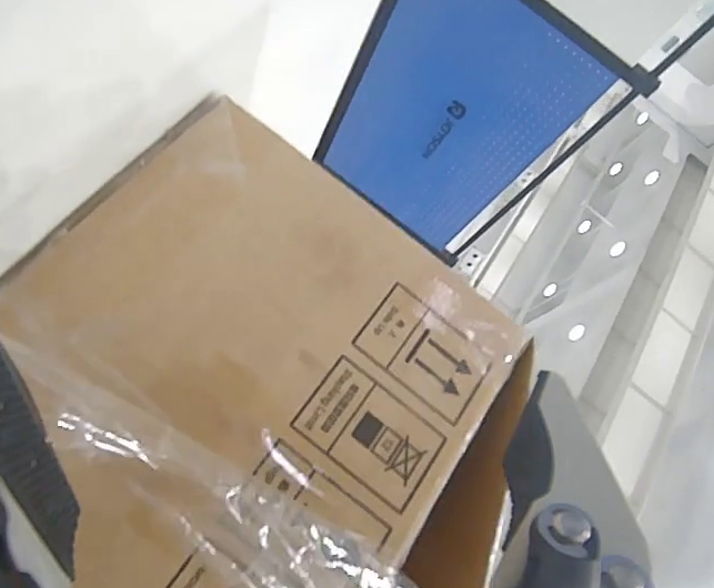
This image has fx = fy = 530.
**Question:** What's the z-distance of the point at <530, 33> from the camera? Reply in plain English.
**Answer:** From where the picture was taken, the point at <530, 33> is about 2.33 meters away.

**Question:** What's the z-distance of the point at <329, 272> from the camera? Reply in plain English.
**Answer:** From where the picture was taken, the point at <329, 272> is about 0.20 meters away.

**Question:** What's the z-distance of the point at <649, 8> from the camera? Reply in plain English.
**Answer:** From where the picture was taken, the point at <649, 8> is about 2.08 meters away.

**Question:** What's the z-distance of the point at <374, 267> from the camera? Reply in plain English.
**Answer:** From where the picture was taken, the point at <374, 267> is about 0.21 meters away.

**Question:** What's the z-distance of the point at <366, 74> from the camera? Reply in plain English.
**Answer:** From where the picture was taken, the point at <366, 74> is about 2.85 meters away.

